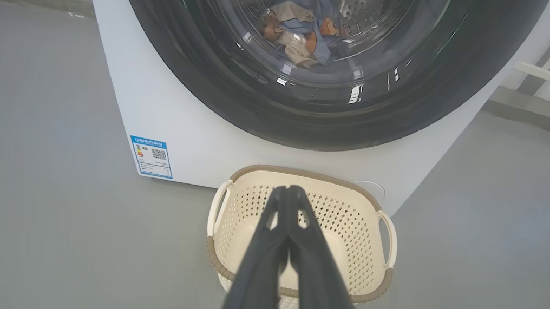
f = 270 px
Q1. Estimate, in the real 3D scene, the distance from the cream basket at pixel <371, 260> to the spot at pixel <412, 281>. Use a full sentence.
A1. Taking depth into account, the cream basket at pixel <371, 260> and the spot at pixel <412, 281> are 5.6 inches apart.

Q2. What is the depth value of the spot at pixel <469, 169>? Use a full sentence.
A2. The distance from the camera to the spot at pixel <469, 169> comes out to 31.0 inches.

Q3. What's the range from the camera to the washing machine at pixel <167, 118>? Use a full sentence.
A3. Relative to the camera, the washing machine at pixel <167, 118> sits at a depth of 17.5 inches.

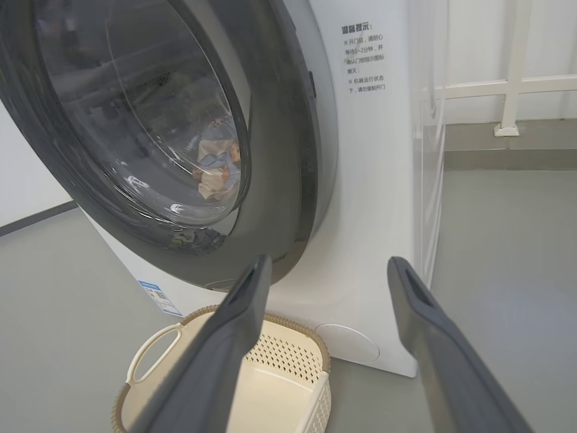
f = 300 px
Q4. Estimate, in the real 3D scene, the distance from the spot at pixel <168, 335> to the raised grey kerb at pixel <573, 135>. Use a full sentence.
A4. Taking depth into account, the spot at pixel <168, 335> and the raised grey kerb at pixel <573, 135> are 46.7 inches apart.

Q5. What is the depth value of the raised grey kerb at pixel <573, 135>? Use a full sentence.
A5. The distance from the camera to the raised grey kerb at pixel <573, 135> comes out to 29.4 inches.

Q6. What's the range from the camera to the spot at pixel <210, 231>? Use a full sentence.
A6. Relative to the camera, the spot at pixel <210, 231> sits at a depth of 14.7 inches.

